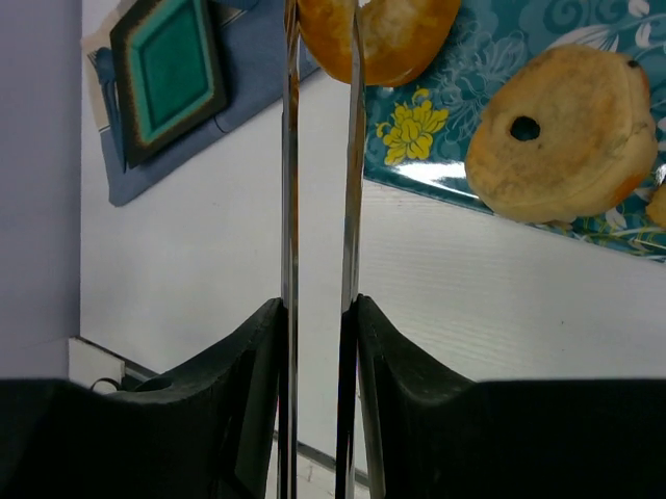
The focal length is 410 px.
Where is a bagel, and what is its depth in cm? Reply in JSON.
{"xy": [563, 146], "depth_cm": 23.2}
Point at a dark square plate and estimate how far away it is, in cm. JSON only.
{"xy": [170, 83], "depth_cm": 51.0}
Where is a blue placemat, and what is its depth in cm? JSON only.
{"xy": [421, 122], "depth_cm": 33.0}
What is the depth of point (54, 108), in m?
0.672
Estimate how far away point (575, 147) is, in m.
0.226
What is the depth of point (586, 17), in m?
0.262
